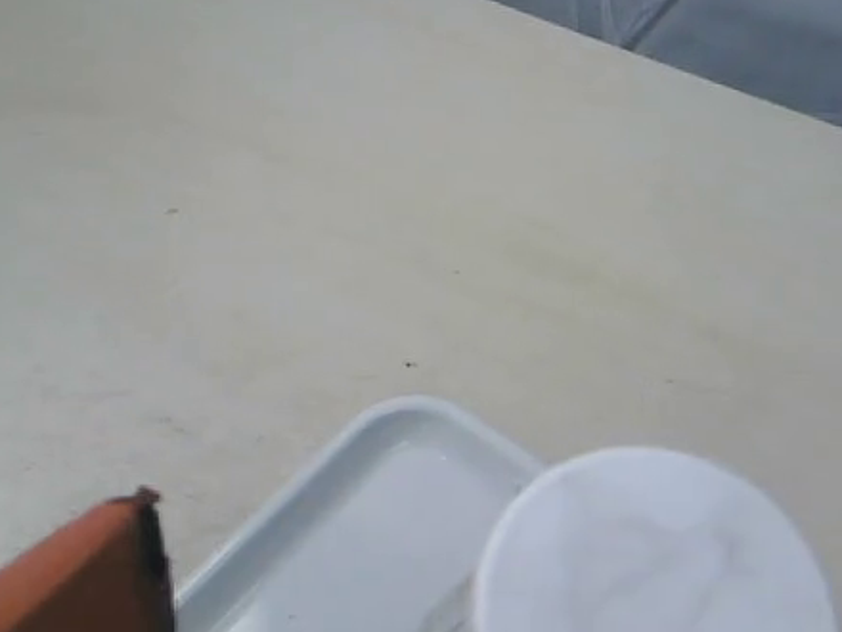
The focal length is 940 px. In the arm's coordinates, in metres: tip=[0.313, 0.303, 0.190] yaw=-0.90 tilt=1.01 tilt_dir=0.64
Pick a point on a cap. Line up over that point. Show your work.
Cap: pixel (651, 615)
Where the gripper would land: (547, 564)
Error right in the image ≈ 0.009 m
Error up in the image ≈ -0.015 m
Image right, in the arm's axes = (cos(yaw), sin(yaw)) = (cos(-0.90), sin(-0.90)) = (0.622, -0.783)
Image up, in the arm's axes = (-sin(yaw), cos(yaw)) = (0.783, 0.622)
Move = error right × image right + error up × image up = 0.009 × (0.622, -0.783) + (-0.015) × (0.783, 0.622) = (-0.006, -0.016) m
New position = tip + move = (0.313, 0.303) + (-0.006, -0.016) = (0.307, 0.287) m
Distance to move = √((-0.006)² + (-0.016)²) = 0.017 m
Lined up already (within 0.02 m)? 0.017 < 0.02, so yes
